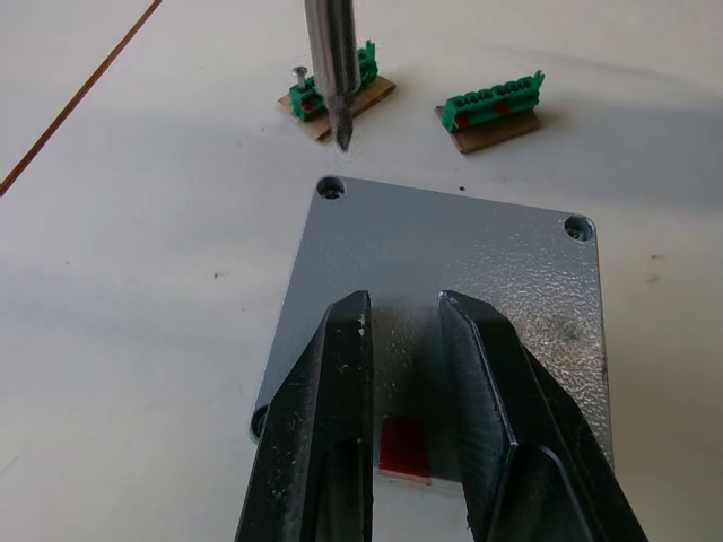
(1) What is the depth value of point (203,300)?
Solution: Approximately 17.0 centimeters
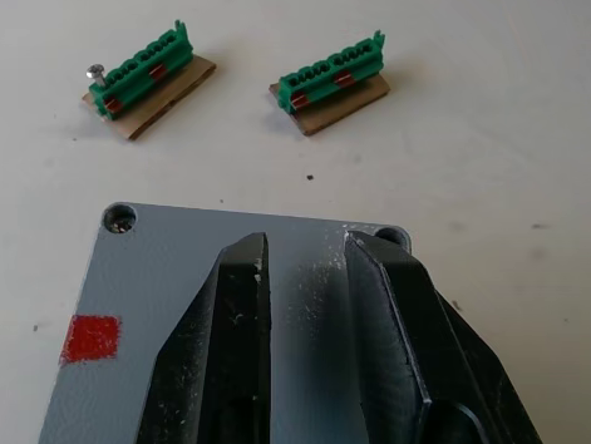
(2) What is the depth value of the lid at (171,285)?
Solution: Approximately 10.4 centimeters
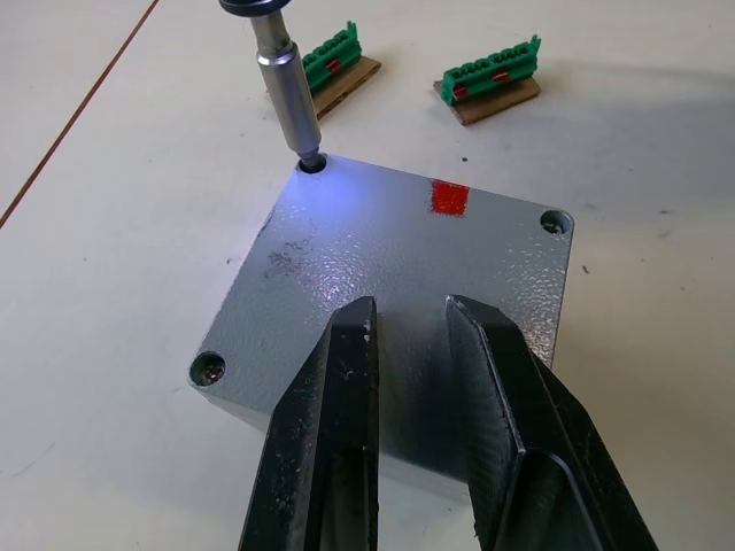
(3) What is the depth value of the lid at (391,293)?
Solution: Approximately 10.8 centimeters
